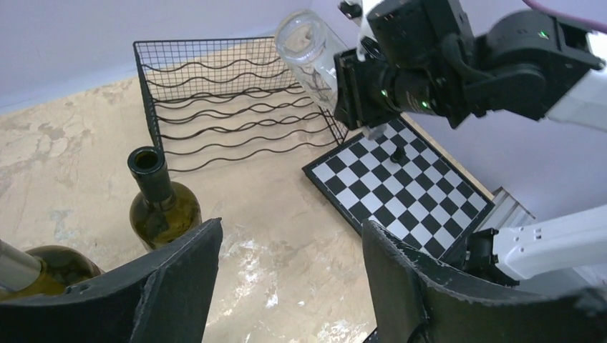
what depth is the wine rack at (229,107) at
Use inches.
Approximately 27.0 inches.
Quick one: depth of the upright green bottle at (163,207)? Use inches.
Depth: 12.3 inches.
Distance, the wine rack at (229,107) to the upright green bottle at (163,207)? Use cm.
Just about 41.6 centimetres.
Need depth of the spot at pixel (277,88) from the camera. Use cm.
Around 75.1 centimetres.
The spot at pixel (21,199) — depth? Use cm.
Looks like 48.9 centimetres.
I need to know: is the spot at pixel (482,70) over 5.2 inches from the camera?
Yes.
